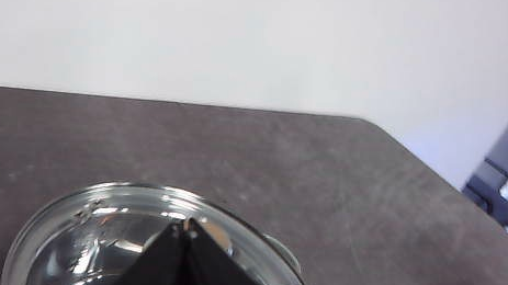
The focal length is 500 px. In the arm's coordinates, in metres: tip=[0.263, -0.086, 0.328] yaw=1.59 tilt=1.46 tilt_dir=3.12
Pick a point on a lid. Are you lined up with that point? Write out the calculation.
Lid: pixel (100, 249)
Going straight down, the gripper lands: below the image
Gap right in the image ≈ -0.007 m
Gap up in the image ≈ 0.208 m
Image right, in the arm's axes = (cos(yaw), sin(yaw)) = (cos(1.59), sin(1.59)) = (-0.019, 1.000)
Image up, in the arm's axes = (-sin(yaw), cos(yaw)) = (-1.000, -0.019)
Move = gap right × image right + gap up × image up = -0.007 × (-0.019, 1.000) + 0.208 × (-1.000, -0.019) = (-0.208, -0.011) m
Goal = tip + move = (0.263, -0.086) + (-0.208, -0.011) = (0.055, -0.097) m
Length of the move = √((-0.208)² + (-0.011)²) = 0.208 m
Lined up (within 0.02 m)? 0.208 ≥ 0.02, so no
